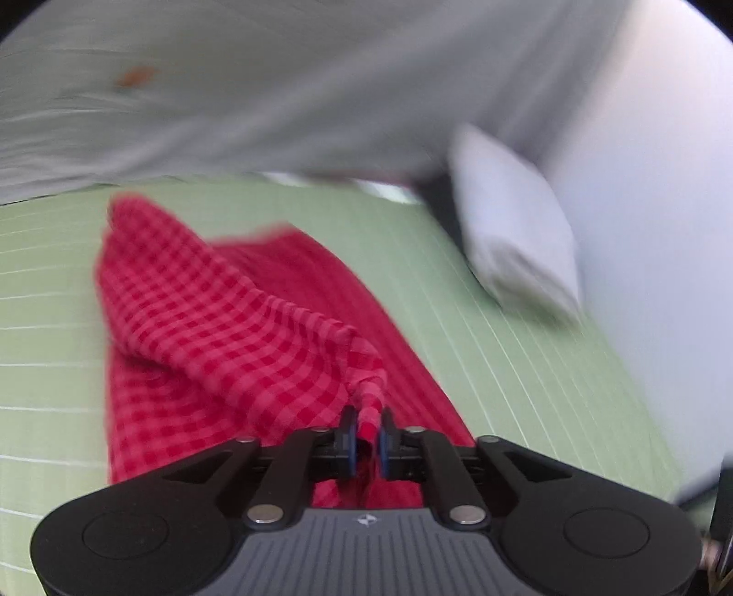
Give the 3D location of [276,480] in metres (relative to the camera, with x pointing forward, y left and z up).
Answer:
(0.069, 0.021, -0.034)

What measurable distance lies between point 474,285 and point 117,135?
2.113ft

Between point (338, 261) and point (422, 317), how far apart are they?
11.6cm

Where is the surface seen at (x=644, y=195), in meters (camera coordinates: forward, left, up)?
(0.451, -0.524, 0.252)

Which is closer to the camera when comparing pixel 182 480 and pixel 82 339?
pixel 182 480

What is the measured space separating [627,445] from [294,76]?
0.728 meters

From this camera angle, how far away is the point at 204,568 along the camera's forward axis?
4.0 centimetres

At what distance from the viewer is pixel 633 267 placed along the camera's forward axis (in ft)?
1.634

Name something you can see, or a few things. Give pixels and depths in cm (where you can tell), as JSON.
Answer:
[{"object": "red checked cloth", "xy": [220, 330]}, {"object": "green grid mat", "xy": [504, 367], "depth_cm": 37.5}]

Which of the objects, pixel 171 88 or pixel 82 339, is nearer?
pixel 82 339

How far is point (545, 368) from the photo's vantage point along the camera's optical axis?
39.4 cm

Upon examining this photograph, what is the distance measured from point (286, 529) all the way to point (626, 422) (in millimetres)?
508

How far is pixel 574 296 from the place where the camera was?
42.6 cm

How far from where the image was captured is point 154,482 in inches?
2.41

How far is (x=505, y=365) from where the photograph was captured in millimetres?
377

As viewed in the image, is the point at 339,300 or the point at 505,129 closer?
the point at 339,300

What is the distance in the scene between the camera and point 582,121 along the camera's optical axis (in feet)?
1.644

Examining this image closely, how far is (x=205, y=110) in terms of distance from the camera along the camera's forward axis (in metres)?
0.417
